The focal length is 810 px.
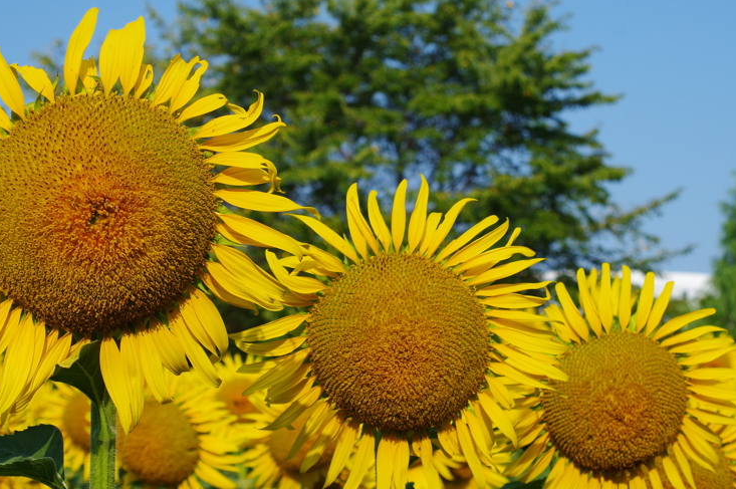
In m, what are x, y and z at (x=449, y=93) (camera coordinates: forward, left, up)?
(31.82, -3.21, 5.93)

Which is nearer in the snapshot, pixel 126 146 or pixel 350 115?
pixel 126 146

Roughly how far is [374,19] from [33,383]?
31.3 metres

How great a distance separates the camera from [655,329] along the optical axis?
8.87ft

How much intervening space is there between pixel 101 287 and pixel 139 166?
11.0 inches

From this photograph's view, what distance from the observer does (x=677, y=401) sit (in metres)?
2.57

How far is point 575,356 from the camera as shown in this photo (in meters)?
2.57

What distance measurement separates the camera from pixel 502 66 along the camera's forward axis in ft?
99.2

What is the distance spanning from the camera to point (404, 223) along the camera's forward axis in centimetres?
224

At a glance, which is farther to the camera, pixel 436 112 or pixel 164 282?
pixel 436 112

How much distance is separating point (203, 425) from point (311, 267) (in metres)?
1.96

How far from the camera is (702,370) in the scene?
266 centimetres

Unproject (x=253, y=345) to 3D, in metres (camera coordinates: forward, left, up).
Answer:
(2.13, 0.30, -0.27)

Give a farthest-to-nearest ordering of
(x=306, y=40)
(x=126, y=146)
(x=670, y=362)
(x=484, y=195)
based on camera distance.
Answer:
(x=306, y=40) > (x=484, y=195) > (x=670, y=362) > (x=126, y=146)

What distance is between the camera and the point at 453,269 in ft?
7.44

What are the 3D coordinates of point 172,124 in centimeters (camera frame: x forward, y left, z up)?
(193, 46, 28)

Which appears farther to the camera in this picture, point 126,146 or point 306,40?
point 306,40

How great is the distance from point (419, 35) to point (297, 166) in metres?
9.43

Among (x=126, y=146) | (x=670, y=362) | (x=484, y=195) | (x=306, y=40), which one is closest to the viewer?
(x=126, y=146)

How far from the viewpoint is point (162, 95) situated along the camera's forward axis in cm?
196

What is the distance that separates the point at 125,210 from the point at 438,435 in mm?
1034

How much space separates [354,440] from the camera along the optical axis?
2.23 metres

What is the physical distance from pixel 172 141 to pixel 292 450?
0.90 metres
